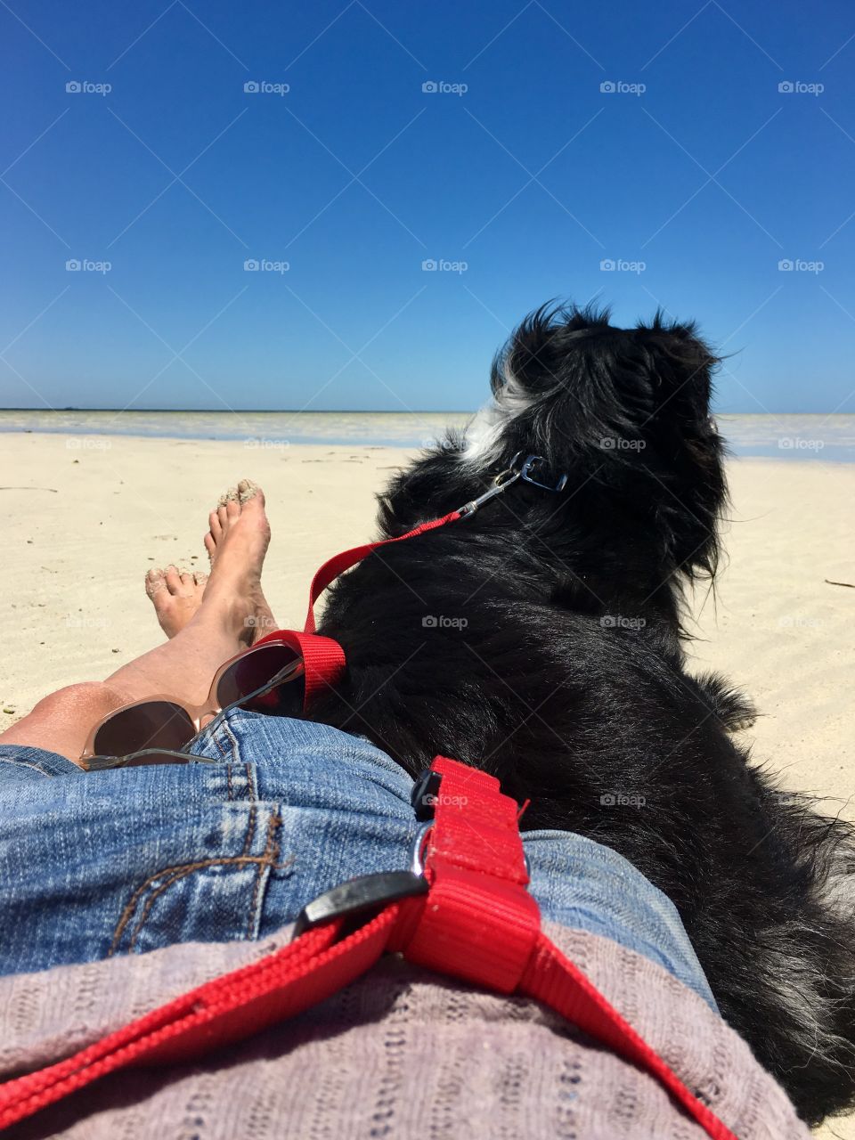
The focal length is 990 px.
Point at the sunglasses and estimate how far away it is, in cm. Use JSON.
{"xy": [183, 720], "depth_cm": 59.0}
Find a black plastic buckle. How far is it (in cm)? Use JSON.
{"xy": [359, 898], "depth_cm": 29.1}
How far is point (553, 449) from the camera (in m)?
0.66
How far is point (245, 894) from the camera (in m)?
0.30
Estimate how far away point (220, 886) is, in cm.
30.1
